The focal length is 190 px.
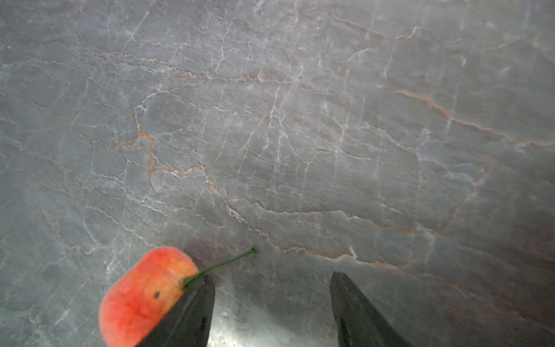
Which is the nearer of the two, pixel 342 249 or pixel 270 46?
pixel 342 249

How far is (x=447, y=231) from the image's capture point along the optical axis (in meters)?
0.102

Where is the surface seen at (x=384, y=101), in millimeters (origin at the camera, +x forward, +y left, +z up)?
(118, -69, 40)

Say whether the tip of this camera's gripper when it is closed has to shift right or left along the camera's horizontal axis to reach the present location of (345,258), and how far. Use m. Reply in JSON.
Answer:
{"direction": "right", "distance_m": 0.042}

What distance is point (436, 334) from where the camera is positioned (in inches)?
3.76

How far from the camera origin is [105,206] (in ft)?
0.435

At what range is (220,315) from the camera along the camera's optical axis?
111mm

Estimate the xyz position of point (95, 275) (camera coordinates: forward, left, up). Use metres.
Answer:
(0.126, 0.114, -0.062)

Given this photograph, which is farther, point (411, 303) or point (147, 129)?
point (147, 129)

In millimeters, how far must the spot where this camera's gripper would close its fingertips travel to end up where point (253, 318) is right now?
30

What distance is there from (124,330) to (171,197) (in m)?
0.066

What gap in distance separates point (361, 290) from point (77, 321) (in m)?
0.173

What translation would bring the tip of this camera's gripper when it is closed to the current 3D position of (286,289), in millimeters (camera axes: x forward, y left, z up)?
(14, -10, -10)

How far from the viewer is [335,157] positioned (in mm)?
116

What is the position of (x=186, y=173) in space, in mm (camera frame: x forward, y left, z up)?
(128, 56, -1)

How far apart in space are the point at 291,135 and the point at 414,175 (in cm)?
7.3

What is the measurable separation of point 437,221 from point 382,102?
6.9 cm

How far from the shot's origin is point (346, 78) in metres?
0.123

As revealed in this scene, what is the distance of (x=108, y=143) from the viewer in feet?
0.461

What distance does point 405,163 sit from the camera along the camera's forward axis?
110 mm

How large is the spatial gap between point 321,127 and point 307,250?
0.069m

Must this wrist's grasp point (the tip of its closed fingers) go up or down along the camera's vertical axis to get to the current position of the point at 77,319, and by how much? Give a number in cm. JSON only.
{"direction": "down", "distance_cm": 3.7}

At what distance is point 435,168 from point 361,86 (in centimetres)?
6.0

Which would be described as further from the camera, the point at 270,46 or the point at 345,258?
the point at 270,46

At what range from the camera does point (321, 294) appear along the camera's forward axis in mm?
105
